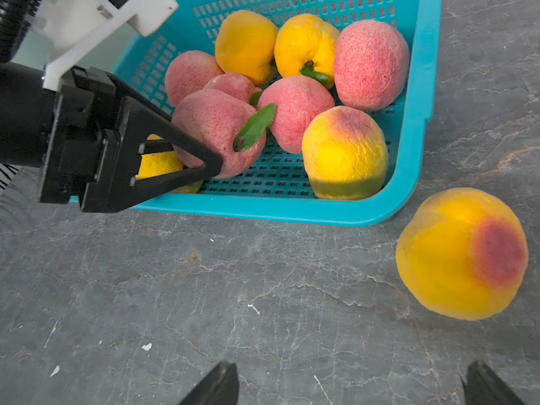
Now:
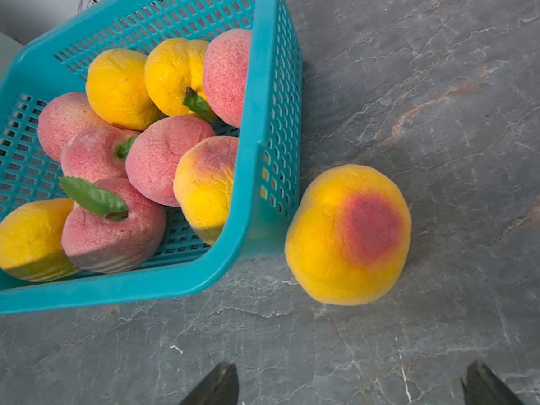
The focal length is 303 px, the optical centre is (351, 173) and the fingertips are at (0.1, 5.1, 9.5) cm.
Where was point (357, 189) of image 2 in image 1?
[491, 215]
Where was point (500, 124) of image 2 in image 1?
out of view
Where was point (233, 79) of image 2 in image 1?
[370, 61]
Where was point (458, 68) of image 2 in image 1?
out of view
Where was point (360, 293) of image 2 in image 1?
[475, 310]
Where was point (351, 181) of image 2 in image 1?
[486, 206]
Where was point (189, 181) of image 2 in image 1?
[327, 137]
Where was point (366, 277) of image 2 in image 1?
[488, 297]
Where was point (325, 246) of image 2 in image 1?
[458, 258]
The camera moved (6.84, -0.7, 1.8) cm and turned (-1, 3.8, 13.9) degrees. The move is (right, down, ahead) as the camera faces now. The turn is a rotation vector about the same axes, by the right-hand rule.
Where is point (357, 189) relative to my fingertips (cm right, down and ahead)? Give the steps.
Match in image 1: (491, 215)
Lens distortion: small
Corrected for the turn = (491, 215) rotated by (1, -3.8, -13.9) degrees = (472, 177)
Shift in x = 472 - 357 = 115 px
Pixels from centre = 472 - 351 = 121 px
Depth = (focal length · move right - pixels from centre · move ahead) / shift = (303 · 6.84 - 121 · 1.8) / 115 = (2072.52 - 217.8) / 115 = 1854.72 / 115 = 16.1 cm
Right of the camera = (x - centre x) · depth / focal length = (357 - 351) · 16.1 / 303 = 0.3 cm
Down from the camera = (y - centre y) · depth / focal length = (189 - 173) · 16.1 / 303 = 0.9 cm
From the fingertips = (right, down, depth) - fingertips = (0.3, 0.9, 16.1) - (0.1, 5.1, 9.5) = (0.2, -4.2, 6.6) cm
Between the fingers? no
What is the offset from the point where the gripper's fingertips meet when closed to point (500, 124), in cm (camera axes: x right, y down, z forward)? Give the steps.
Match in image 1: out of view, so can't triangulate
Depth ≈ 21.4 cm
Right of the camera ≈ 10.5 cm
Down from the camera ≈ -3.2 cm
From the fingertips = (right, down, depth) - fingertips = (10.5, -3.2, 21.4) - (0.1, 5.1, 9.5) = (10.4, -8.3, 11.9) cm
Between the fingers? no
